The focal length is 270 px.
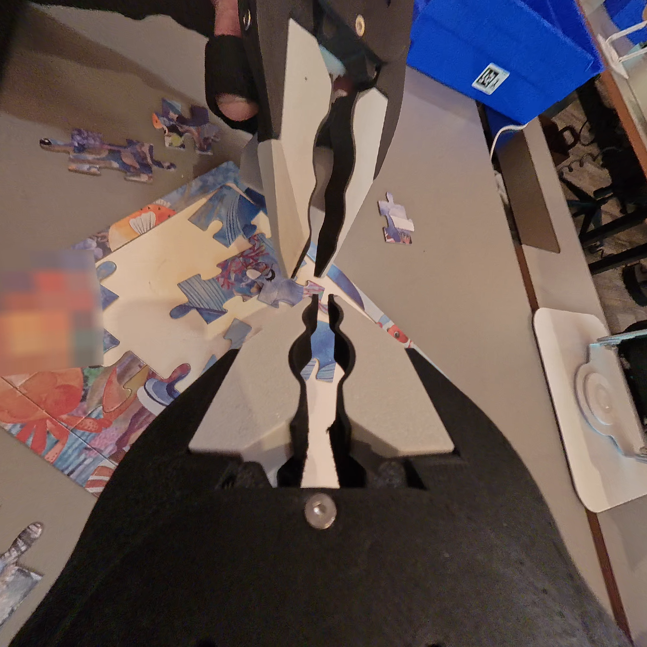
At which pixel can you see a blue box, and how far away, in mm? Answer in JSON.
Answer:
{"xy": [500, 52], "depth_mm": 363}

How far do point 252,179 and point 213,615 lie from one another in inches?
6.51

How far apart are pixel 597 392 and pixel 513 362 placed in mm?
133

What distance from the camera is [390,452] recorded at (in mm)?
64

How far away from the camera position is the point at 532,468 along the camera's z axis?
27.1 centimetres

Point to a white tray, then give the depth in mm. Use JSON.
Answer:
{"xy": [560, 402], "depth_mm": 310}

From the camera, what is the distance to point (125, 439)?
0.15 meters

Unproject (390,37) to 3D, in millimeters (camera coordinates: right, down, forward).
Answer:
(32, -138, 131)

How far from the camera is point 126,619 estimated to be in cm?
3.8

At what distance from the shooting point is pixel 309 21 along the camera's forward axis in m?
0.11

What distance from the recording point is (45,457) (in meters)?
0.14

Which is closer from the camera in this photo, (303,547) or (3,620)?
(303,547)

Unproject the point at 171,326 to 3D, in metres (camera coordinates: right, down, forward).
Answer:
(-0.099, 0.002, 0.177)

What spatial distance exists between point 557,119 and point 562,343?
349.8 centimetres

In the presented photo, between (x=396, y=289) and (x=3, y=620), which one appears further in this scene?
(x=396, y=289)

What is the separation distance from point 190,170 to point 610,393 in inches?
20.77

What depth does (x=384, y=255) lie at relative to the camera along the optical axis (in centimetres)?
26.9

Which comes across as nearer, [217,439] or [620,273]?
[217,439]

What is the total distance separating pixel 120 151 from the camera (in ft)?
0.64
